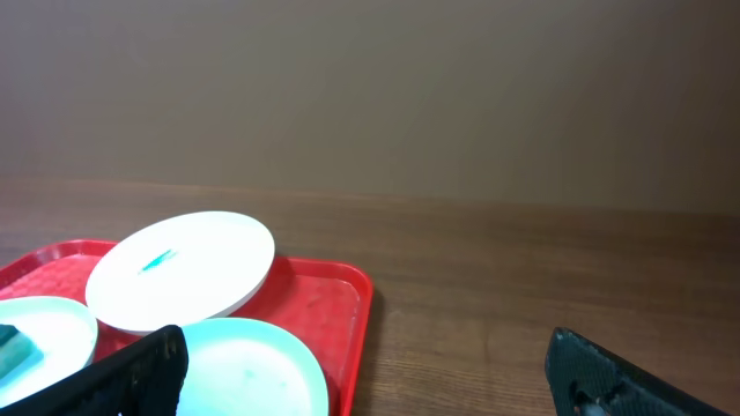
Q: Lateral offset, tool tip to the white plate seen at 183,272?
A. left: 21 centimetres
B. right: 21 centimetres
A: A. left: 21 centimetres
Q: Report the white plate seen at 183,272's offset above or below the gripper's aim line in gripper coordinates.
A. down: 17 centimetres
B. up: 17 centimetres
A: A. down: 17 centimetres
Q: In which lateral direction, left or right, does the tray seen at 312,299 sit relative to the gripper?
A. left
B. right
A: A. left
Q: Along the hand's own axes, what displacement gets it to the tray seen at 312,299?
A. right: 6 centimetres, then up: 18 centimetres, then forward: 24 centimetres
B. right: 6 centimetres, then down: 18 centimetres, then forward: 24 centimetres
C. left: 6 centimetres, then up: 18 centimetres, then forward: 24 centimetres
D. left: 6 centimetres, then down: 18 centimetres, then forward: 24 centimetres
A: D. left: 6 centimetres, then down: 18 centimetres, then forward: 24 centimetres
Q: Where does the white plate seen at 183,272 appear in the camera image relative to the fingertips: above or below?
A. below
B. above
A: B. above
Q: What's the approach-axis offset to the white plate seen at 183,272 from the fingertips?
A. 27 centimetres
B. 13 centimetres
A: A. 27 centimetres
